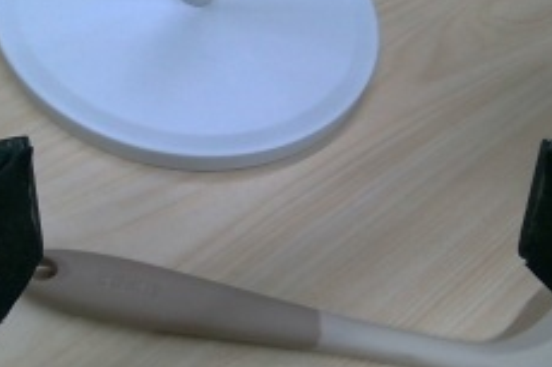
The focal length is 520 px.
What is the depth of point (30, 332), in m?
0.19
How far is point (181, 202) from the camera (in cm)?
23.1
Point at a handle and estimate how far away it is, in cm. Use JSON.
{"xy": [130, 293], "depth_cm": 19.2}
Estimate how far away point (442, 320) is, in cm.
22.4
